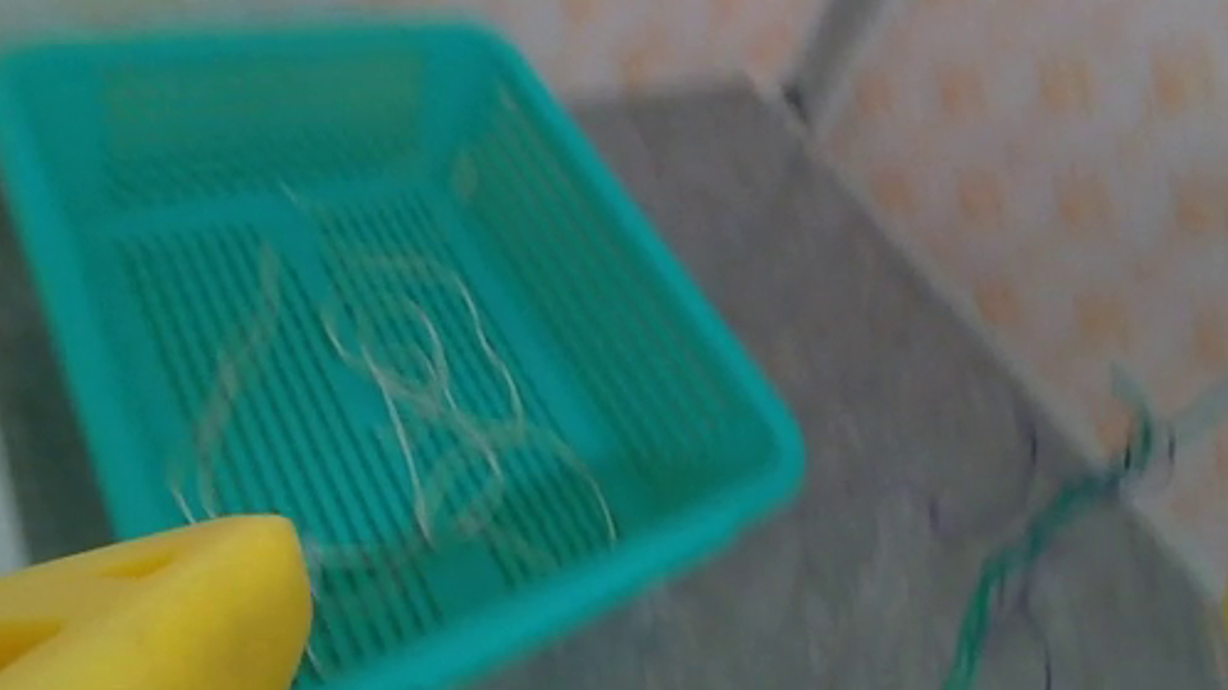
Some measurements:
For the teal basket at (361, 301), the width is 26.9 centimetres.
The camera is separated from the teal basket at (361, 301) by 53.2 centimetres.
